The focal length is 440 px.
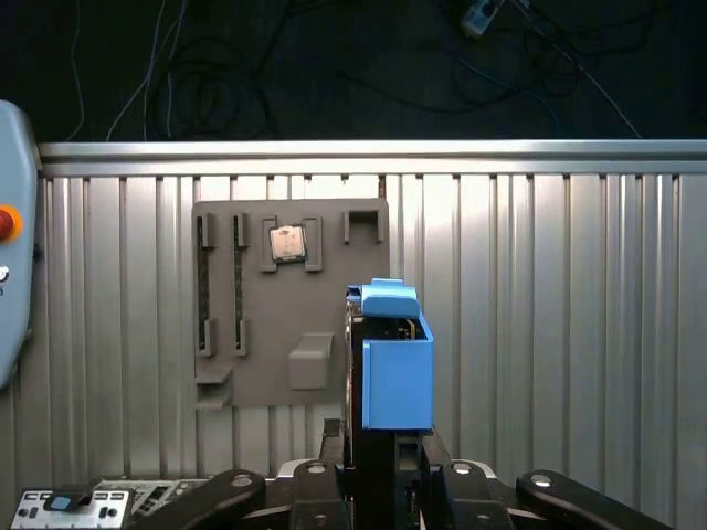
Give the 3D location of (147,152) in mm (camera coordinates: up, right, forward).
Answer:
(127, -221, 465)

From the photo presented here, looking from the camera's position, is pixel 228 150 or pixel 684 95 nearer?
pixel 228 150

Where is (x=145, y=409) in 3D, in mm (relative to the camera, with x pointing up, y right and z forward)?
(-150, -226, 471)

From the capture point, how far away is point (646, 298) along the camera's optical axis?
0.471 metres

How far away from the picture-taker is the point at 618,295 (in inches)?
18.53

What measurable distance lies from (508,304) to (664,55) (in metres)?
1.320

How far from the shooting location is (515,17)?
50.74 inches

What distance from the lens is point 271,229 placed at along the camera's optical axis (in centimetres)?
45.0

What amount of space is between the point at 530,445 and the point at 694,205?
0.316m

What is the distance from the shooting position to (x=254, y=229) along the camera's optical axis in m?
0.457

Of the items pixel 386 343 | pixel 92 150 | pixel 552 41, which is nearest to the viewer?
pixel 386 343

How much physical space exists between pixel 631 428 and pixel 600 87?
118.5 cm

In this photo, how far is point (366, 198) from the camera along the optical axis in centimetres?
46.3

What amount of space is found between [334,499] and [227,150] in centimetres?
42.9

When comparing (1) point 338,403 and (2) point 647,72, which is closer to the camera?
(1) point 338,403

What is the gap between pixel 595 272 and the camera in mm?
470

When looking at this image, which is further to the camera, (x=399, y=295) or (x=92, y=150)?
(x=92, y=150)

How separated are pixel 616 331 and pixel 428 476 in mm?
441

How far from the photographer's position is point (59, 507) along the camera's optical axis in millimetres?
328

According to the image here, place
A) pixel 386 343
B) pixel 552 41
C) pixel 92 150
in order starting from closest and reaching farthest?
pixel 386 343, pixel 92 150, pixel 552 41

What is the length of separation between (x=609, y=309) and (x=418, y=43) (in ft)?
3.584

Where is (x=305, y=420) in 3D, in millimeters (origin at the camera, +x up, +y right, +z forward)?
(-161, -52, 472)

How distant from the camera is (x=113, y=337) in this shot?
1.538 feet
